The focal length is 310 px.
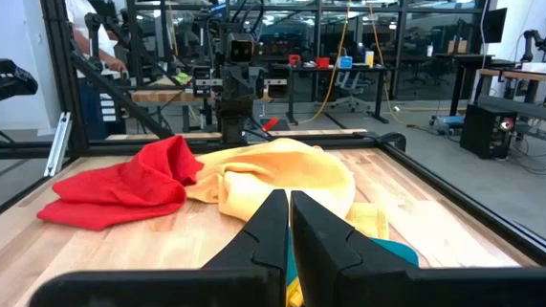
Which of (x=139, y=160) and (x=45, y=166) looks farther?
(x=45, y=166)

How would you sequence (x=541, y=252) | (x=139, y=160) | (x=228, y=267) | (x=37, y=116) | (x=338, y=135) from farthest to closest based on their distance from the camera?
1. (x=37, y=116)
2. (x=338, y=135)
3. (x=139, y=160)
4. (x=541, y=252)
5. (x=228, y=267)

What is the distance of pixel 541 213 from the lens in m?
2.113

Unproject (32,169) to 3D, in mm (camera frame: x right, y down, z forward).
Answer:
(-519, 35, 655)

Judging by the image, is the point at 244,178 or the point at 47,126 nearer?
the point at 244,178

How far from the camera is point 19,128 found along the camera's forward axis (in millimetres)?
3505

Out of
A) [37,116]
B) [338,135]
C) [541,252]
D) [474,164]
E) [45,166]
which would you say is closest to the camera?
[541,252]

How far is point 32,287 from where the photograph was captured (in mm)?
331

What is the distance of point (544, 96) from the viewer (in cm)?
340.6

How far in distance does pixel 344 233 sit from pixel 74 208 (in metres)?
0.506

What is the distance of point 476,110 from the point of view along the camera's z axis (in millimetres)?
3135

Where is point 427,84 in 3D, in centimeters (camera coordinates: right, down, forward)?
(235.0, -104.7, 475.2)

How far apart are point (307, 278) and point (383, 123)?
431.4 centimetres

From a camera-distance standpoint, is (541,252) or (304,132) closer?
(541,252)

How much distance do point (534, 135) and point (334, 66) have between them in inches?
84.13

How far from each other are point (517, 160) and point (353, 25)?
2.603 meters

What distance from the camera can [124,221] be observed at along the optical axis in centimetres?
45.2

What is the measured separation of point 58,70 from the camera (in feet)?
2.125

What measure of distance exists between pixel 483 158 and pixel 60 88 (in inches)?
136.23

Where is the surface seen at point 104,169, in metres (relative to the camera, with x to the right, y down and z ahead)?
(-0.305, 0.029, 0.556)

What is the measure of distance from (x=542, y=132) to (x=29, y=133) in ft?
17.905

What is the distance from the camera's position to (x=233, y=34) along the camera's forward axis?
548mm

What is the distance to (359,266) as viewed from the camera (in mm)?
59
